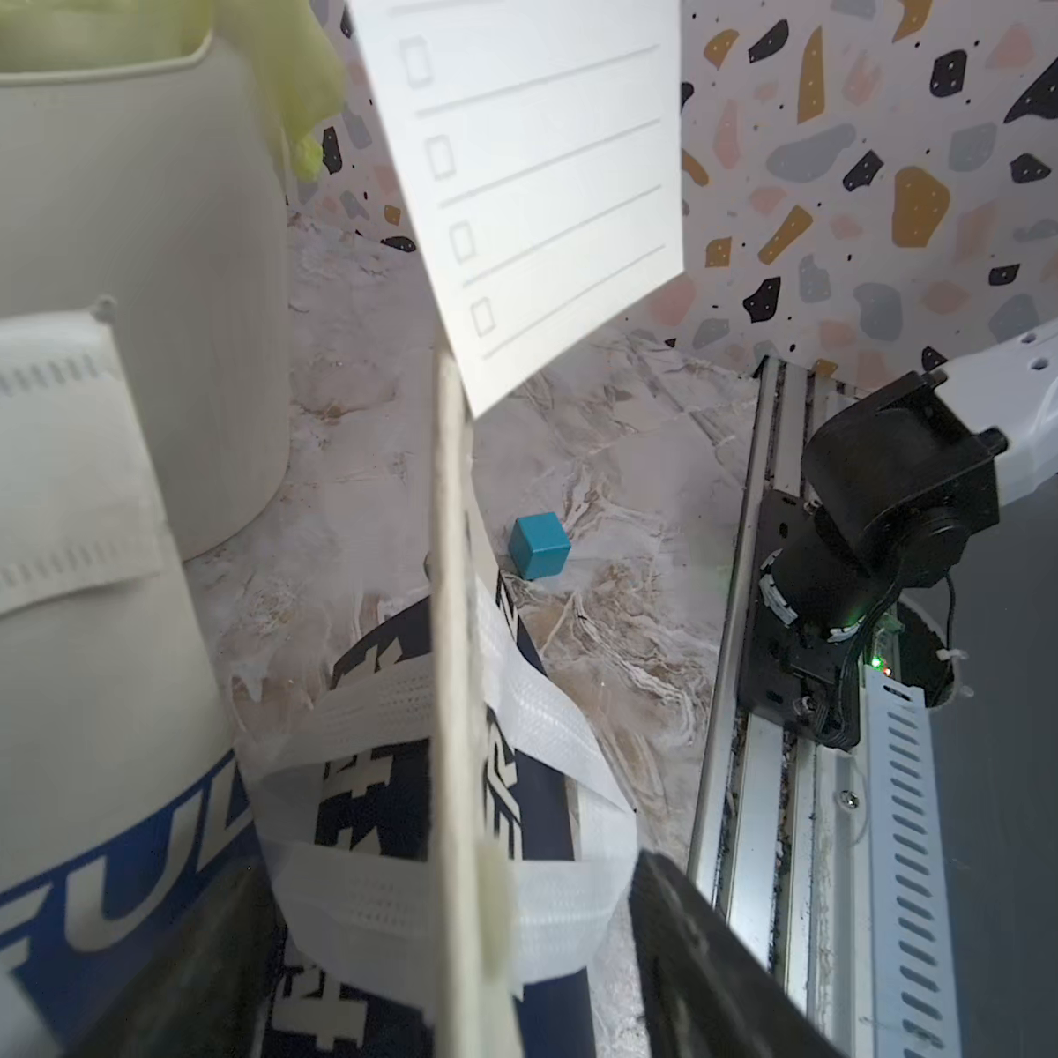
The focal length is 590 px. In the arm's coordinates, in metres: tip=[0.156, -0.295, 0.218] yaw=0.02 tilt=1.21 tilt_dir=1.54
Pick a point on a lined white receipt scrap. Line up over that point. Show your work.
Lined white receipt scrap: pixel (525, 93)
Spot straight below the gripper: (453, 886)
Error right in the image ≈ 0.001 m
Error up in the image ≈ 0.089 m
Image right, in the arm's axes = (cos(yaw), sin(yaw)) = (cos(0.02), sin(0.02)) = (1.000, 0.020)
Image up, in the arm's axes = (-sin(yaw), cos(yaw)) = (-0.020, 1.000)
Move = error right × image right + error up × image up = 0.001 × (1.000, 0.020) + 0.089 × (-0.020, 1.000) = (-0.001, 0.089) m
New position = tip + move = (0.156, -0.295) + (-0.001, 0.089) = (0.155, -0.206) m
Length of the move = √((-0.001)² + 0.089²) = 0.089 m
Lined up before the move (within 0.02 m)? 0.089 ≥ 0.02, so no
